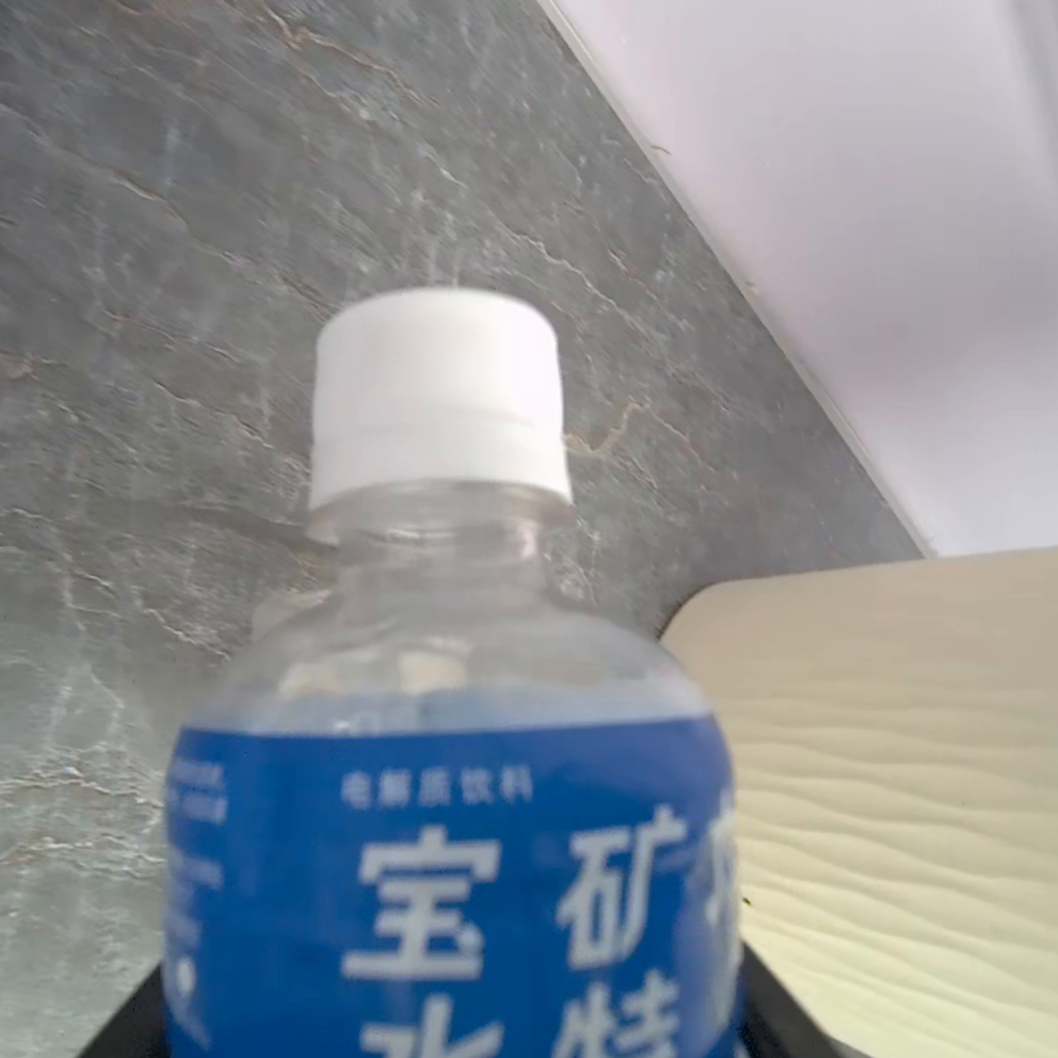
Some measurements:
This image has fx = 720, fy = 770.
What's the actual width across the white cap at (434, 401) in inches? 1.2 inches.
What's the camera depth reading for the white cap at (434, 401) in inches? 3.3 inches.
